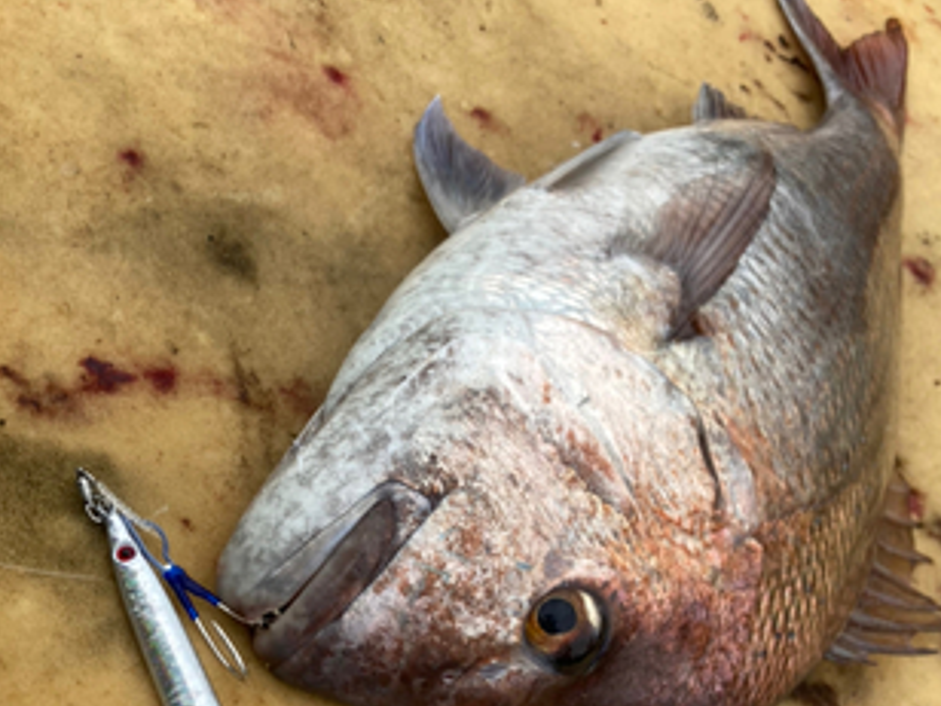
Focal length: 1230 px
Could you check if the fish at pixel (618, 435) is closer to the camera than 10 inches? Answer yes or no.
No
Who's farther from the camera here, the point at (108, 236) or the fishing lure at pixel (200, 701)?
I'd go with the point at (108, 236).
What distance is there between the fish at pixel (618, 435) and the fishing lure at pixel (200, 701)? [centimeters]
16.4 centimeters or so.
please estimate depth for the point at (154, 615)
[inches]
The depth is 15.9 inches.
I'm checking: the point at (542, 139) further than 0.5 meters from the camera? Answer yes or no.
Yes
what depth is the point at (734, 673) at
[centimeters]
Roughly 43.1 centimeters.
